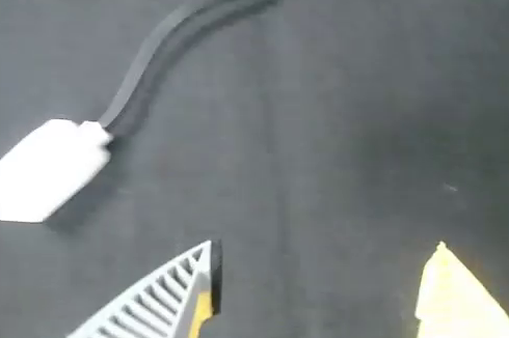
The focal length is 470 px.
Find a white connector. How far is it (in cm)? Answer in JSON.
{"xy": [43, 172], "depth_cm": 21.1}
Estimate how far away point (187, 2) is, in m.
0.206
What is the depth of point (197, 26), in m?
0.205
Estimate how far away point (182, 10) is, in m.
0.206
